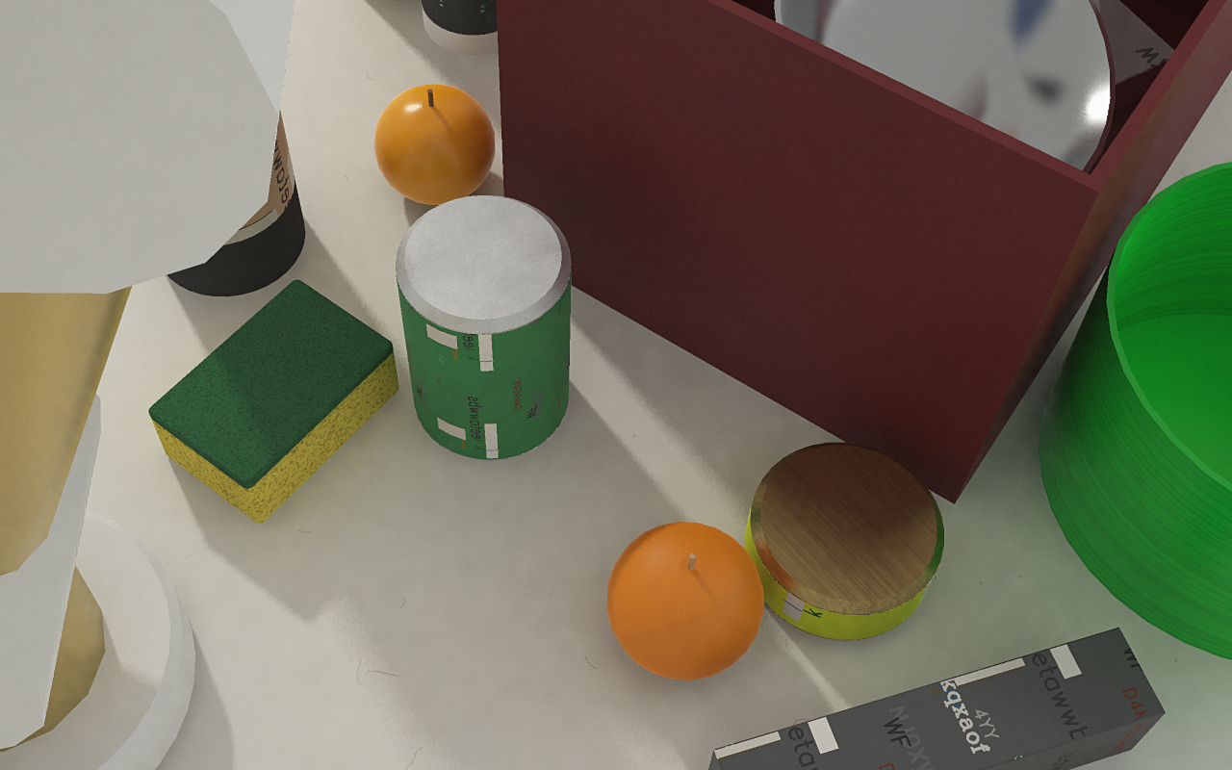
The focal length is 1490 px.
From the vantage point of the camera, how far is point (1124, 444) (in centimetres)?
61.3

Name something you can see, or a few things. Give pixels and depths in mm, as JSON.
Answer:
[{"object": "sponge", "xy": [276, 399], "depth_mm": 668}]

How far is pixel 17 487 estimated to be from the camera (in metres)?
0.430

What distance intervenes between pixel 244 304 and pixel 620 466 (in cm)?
20.7

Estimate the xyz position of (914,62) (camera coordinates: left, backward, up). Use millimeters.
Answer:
(-146, -726, 157)

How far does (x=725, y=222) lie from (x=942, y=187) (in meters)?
0.119

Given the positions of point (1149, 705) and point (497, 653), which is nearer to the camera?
point (1149, 705)

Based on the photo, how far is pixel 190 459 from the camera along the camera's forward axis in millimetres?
671

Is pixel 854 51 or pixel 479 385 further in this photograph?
pixel 854 51

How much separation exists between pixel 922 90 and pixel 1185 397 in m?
0.197

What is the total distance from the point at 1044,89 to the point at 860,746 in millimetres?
344

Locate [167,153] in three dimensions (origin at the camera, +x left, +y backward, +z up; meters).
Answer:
(0.082, -0.274, 0.043)

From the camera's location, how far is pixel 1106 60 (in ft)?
2.370

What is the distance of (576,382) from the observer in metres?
0.725

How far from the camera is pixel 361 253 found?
764 millimetres

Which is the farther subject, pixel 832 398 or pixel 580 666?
pixel 832 398

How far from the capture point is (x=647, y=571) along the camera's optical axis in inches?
23.88

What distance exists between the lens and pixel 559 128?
669 millimetres
